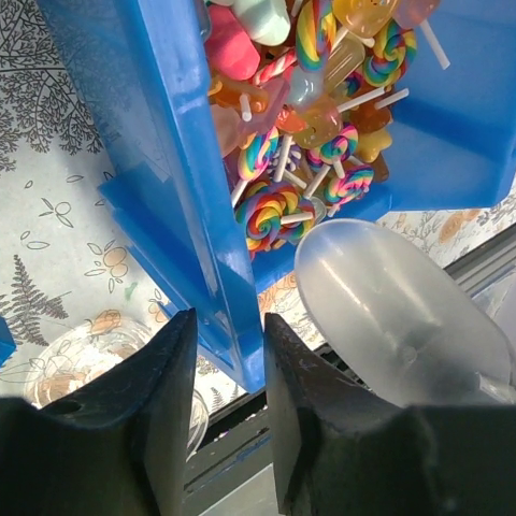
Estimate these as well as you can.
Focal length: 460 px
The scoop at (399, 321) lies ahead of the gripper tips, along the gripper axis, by 25mm.
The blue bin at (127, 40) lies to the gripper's left.
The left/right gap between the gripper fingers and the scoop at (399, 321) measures 72mm right.
